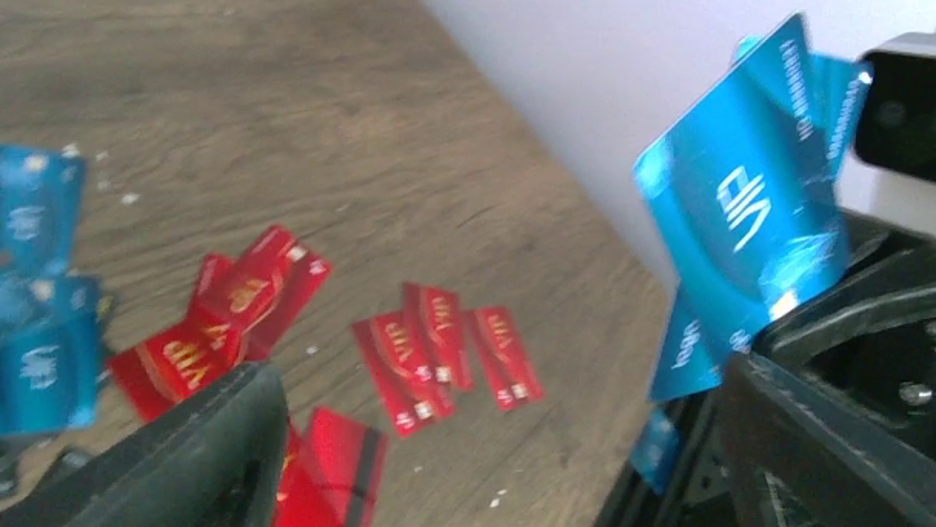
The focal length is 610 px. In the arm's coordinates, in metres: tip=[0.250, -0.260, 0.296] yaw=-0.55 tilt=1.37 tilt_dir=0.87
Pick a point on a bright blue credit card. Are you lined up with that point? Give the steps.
Bright blue credit card: at (744, 204)
Spot straight below the gripper: below the image
Gap right in the image ≈ 0.047 m
Gap up in the image ≈ 0.049 m
Image right, in the arm's axes = (cos(yaw), sin(yaw)) = (cos(-0.55), sin(-0.55)) = (0.853, -0.523)
Image up, in the arm's axes = (-sin(yaw), cos(yaw)) = (0.523, 0.853)
Move = gap right × image right + gap up × image up = 0.047 × (0.853, -0.523) + 0.049 × (0.523, 0.853) = (0.066, 0.017) m
New position = tip + move = (0.250, -0.260) + (0.066, 0.017) = (0.316, -0.243) m
Distance to move = √(0.066² + 0.017²) = 0.068 m
Lined up (within 0.02 m)? 0.068 ≥ 0.02, so no
